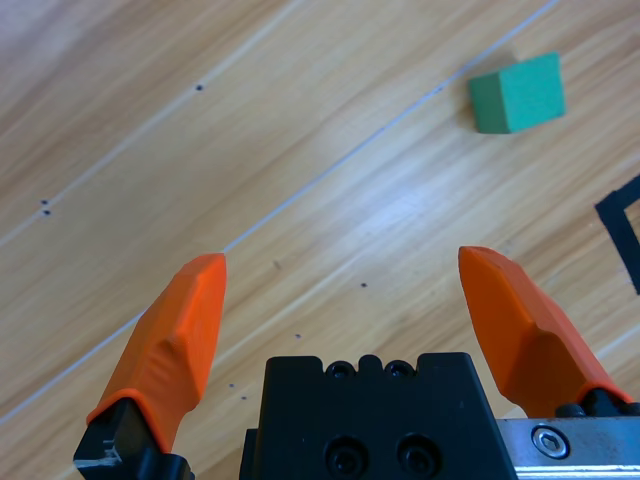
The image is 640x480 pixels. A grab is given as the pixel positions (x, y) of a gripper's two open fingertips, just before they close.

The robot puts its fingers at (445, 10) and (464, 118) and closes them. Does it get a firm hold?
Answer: No

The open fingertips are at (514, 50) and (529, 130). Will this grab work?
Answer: Yes

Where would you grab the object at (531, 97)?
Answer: [[508, 49], [521, 135]]

